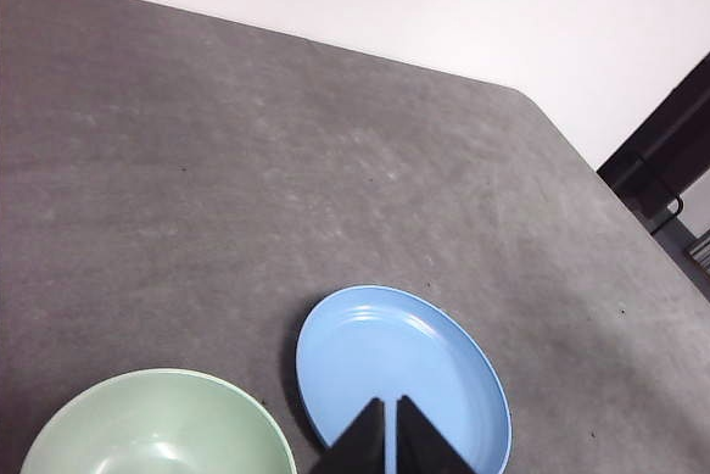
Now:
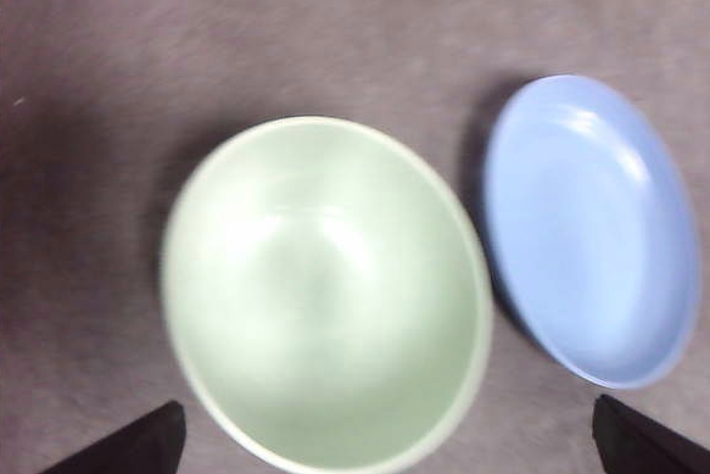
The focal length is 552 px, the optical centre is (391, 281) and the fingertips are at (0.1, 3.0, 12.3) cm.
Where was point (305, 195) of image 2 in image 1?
[128, 433]
